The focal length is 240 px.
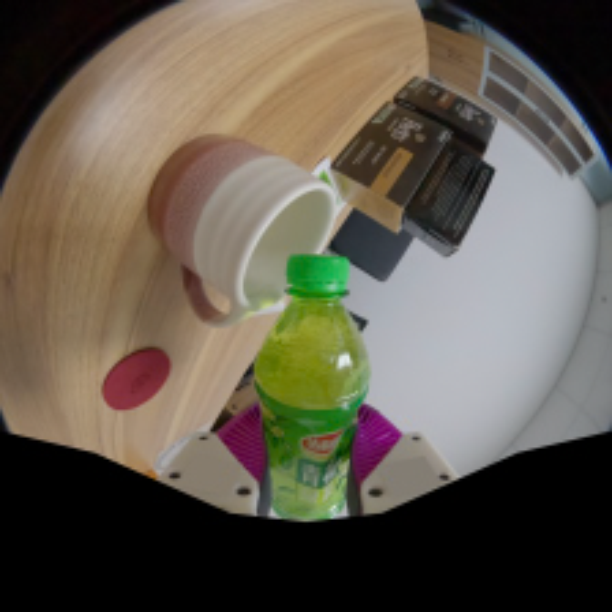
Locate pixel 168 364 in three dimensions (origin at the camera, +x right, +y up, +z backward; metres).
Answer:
(-0.146, -0.063, -0.213)

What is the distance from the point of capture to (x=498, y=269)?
115.7cm

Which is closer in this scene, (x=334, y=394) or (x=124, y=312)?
(x=334, y=394)

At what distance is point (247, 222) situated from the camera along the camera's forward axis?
82 millimetres

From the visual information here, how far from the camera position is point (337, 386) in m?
0.086

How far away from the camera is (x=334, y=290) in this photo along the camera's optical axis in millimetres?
95

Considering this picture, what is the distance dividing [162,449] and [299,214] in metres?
0.459

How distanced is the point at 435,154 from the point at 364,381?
0.847ft

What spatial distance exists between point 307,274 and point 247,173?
0.050m

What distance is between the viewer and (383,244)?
115.4cm

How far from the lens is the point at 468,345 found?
4.120 feet

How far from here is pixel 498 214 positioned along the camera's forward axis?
1118 millimetres

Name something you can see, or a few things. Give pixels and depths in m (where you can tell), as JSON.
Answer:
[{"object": "light wooden table", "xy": [247, 83]}, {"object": "small dark red round disc", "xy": [132, 381], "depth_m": 0.171}, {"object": "white cup", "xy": [241, 219], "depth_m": 0.083}, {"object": "green bottle", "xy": [312, 397], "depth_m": 0.086}]

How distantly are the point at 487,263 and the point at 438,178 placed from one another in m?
1.413

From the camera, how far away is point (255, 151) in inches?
3.80

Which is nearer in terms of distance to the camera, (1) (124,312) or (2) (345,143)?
(1) (124,312)

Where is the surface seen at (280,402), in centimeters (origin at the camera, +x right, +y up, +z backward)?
(-1.1, -3.9, -9.0)

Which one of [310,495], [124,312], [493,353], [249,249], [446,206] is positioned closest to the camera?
[249,249]
